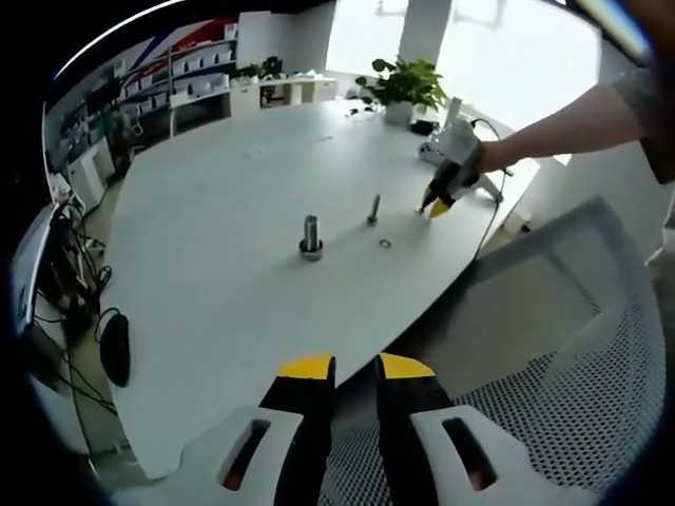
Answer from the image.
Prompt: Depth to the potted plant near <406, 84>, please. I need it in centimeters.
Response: 74.8 cm

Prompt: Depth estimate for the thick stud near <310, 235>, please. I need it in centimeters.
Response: 30.2 cm

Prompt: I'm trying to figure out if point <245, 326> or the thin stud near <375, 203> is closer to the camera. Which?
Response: point <245, 326>

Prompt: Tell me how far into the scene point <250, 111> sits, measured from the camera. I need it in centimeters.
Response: 232.6 cm

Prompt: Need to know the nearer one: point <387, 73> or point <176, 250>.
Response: point <176, 250>

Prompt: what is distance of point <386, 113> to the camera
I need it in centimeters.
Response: 90.9 cm

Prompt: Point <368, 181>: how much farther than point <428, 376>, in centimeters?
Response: 42.1 cm

